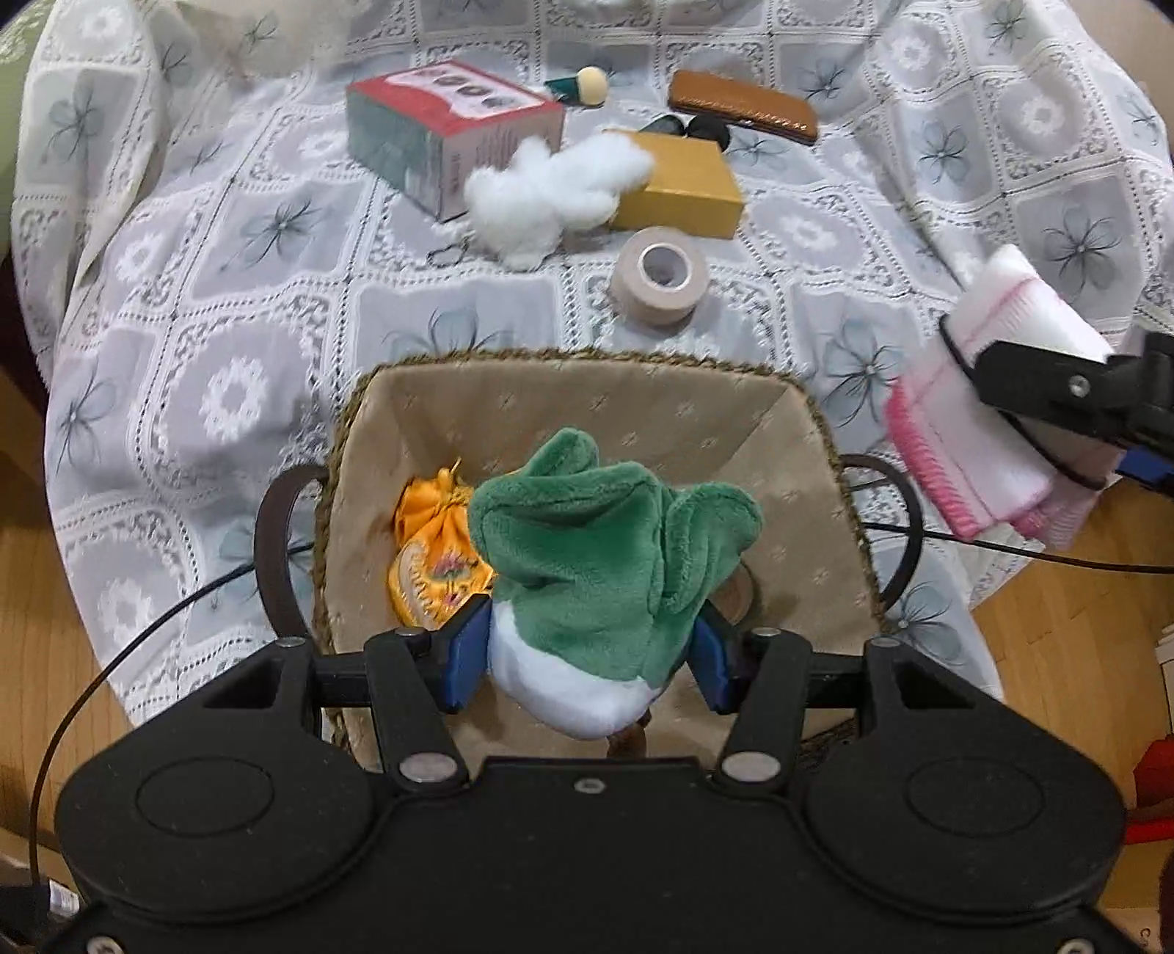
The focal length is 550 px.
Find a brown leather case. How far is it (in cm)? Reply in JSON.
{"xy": [742, 114], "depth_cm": 41.1}
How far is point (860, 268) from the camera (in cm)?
32.2
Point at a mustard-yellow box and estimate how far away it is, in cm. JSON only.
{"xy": [683, 184], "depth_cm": 29.4}
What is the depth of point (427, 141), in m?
0.256
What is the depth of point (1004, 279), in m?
0.109
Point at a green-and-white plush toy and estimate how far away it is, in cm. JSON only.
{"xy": [610, 544], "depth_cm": 11.2}
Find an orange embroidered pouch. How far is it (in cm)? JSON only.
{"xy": [434, 558], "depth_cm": 21.7}
